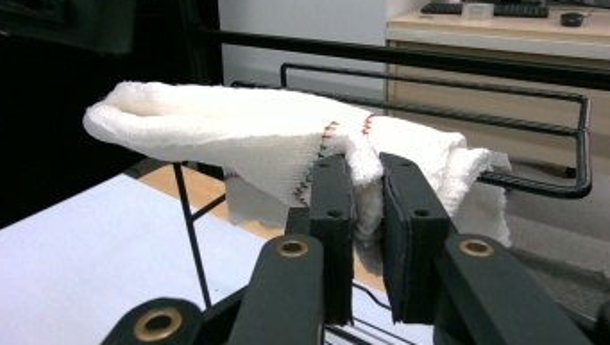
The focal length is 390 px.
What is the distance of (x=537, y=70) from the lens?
839 mm

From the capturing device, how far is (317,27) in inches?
58.22

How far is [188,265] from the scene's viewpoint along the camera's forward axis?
0.487 metres

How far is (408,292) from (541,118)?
1340mm

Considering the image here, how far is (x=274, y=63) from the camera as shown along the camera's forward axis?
5.584 feet

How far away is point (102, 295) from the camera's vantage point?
451mm

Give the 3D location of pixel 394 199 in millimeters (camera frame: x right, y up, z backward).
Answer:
(19, -6, -83)

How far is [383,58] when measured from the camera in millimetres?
1064

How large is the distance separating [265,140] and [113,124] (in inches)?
2.87

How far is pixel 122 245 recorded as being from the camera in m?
0.526

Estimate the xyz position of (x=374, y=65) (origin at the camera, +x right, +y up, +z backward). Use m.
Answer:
(0.266, 0.407, -1.446)

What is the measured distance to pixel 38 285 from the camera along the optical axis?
1.550 feet

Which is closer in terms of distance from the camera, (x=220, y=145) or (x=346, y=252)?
(x=346, y=252)

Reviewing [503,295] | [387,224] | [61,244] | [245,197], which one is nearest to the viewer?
[503,295]

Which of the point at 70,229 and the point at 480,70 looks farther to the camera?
the point at 480,70

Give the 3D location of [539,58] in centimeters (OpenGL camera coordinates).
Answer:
(68.6, 33.5, -108.2)

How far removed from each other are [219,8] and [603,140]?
5.080 ft

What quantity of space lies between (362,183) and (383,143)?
0.056 feet

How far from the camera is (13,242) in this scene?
0.545 meters

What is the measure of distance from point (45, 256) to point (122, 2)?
0.489m

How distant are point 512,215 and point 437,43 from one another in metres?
0.758

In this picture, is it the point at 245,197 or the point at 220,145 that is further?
the point at 245,197

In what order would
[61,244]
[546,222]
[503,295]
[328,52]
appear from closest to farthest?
[503,295]
[61,244]
[328,52]
[546,222]
